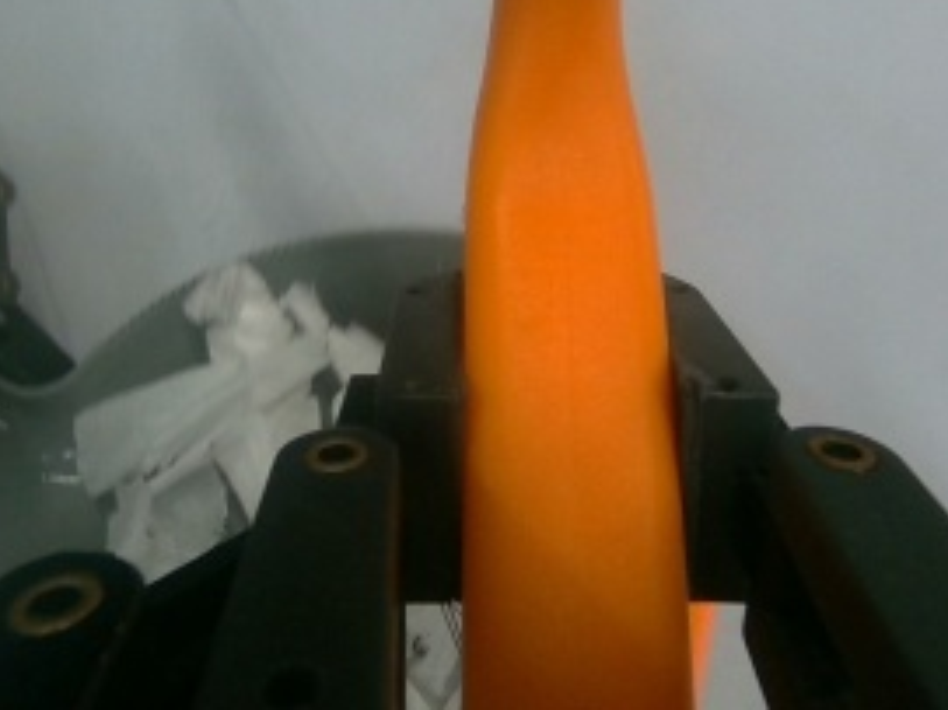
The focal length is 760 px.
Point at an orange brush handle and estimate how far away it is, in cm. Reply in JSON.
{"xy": [575, 571], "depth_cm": 7.4}
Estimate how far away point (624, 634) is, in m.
0.07
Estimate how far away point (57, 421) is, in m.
0.17
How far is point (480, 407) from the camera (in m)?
0.08
